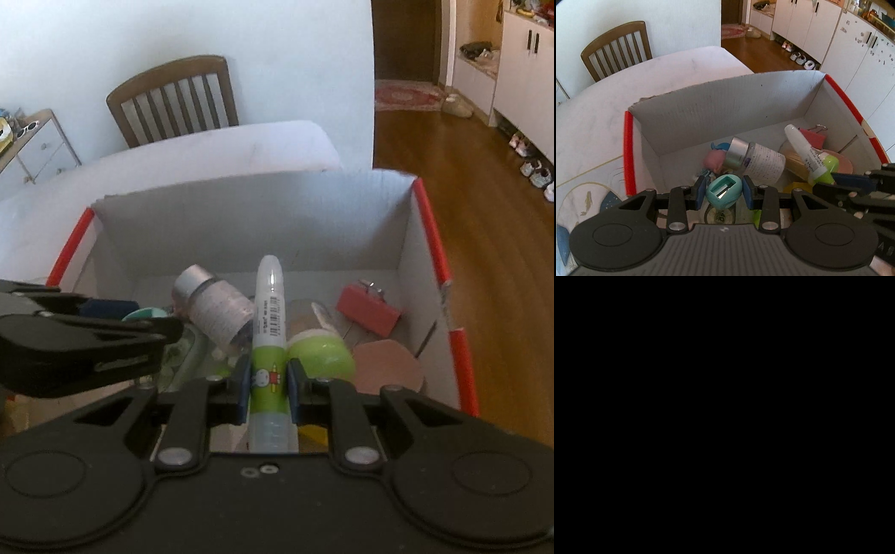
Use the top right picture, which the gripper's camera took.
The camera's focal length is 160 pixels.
Distance of the teal pencil sharpener located at (724, 191) from the lens? Round it. Spell it out.
Answer: five inches
If you measured straight from the white table located at (609, 106) to the teal pencil sharpener located at (724, 191) with a ruler, what would you get? Round it. Spell it out.
Answer: thirteen inches
From point (663, 176), how far is point (747, 152)? Round it. Spell it out.
Answer: five inches
Estimate the camera's range to the open cardboard box located at (726, 110). Round it. Spell it out.
Answer: eight inches
